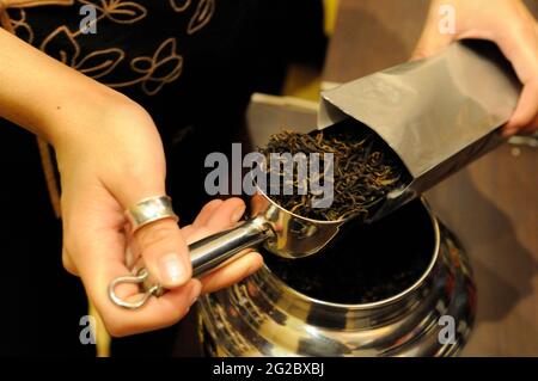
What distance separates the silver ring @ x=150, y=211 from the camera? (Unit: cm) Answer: 41.4 centimetres
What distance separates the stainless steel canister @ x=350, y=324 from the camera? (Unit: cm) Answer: 46.8 centimetres
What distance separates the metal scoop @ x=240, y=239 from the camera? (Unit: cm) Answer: 42.8 centimetres
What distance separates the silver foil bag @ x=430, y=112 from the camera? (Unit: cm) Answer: 47.9 centimetres
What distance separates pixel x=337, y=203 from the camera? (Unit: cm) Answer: 45.1 centimetres
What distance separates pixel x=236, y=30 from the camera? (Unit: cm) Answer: 56.7 centimetres
